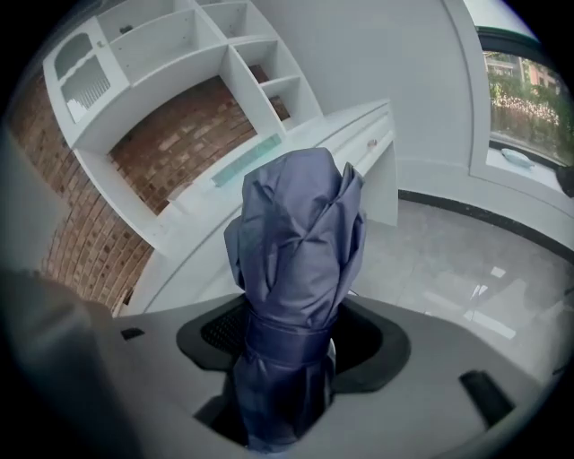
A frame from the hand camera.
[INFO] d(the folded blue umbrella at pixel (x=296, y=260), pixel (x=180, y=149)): 852 mm
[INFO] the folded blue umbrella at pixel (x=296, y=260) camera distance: 68 mm
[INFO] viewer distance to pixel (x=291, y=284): 67 mm
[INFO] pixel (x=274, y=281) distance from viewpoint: 73 mm
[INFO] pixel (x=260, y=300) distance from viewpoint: 73 mm
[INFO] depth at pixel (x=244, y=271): 84 mm
